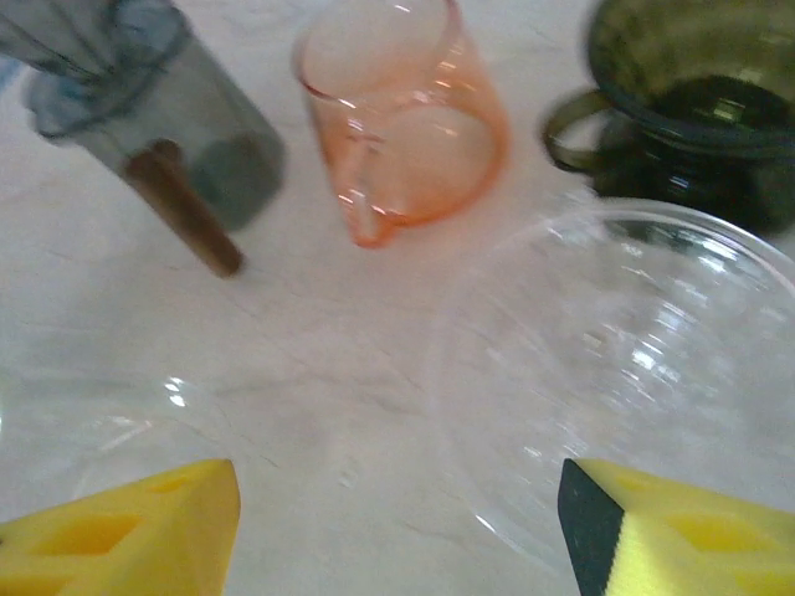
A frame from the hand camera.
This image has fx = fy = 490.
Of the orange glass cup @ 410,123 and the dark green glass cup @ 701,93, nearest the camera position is the dark green glass cup.
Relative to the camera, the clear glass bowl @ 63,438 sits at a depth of 27.8 centimetres.
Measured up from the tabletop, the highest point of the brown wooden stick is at 9.2 centimetres.
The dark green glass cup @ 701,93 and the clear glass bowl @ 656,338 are 10.8 centimetres apart.
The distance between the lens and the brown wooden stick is 21.4 centimetres.
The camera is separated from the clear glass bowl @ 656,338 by 20.7 centimetres.
